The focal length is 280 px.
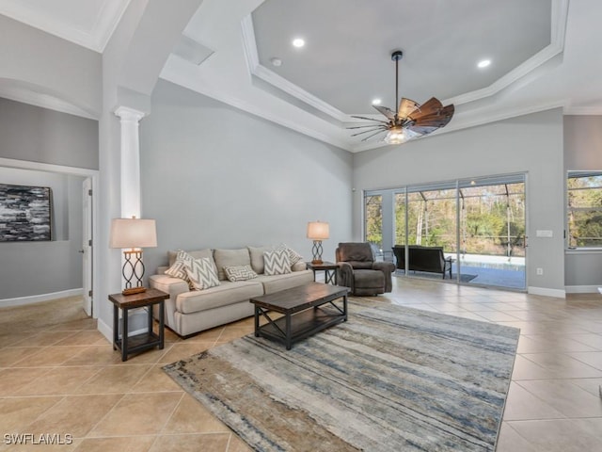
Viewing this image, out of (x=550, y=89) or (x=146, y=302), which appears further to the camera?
(x=550, y=89)

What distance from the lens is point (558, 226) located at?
4867mm

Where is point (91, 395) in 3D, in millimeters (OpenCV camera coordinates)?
(-1604, 1294, 2125)

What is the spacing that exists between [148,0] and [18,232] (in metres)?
4.62

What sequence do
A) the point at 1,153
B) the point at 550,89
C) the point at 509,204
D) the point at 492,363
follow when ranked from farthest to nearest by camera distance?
the point at 509,204
the point at 550,89
the point at 1,153
the point at 492,363

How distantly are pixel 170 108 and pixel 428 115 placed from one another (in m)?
3.49

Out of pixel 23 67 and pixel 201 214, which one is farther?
pixel 201 214

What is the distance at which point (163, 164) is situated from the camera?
3900 millimetres

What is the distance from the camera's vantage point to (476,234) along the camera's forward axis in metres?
5.97

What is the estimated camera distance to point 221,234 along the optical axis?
4.62 m

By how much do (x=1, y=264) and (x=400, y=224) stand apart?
7801 mm

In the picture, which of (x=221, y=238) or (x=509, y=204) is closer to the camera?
(x=221, y=238)

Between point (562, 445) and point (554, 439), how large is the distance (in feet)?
0.16

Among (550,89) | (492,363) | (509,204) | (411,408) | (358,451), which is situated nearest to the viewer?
(358,451)

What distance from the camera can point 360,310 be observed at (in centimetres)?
421

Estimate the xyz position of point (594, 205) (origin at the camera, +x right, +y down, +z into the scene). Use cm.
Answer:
(559, -39, 529)

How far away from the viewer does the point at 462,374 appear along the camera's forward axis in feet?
7.80

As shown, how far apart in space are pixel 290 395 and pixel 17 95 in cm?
471

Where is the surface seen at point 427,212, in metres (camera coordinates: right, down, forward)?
(3.03, -0.33, 6.63)

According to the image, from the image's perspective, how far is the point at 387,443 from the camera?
1.62 m

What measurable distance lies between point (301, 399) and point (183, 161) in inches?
139

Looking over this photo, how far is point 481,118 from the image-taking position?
556 cm

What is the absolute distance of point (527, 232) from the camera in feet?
17.2
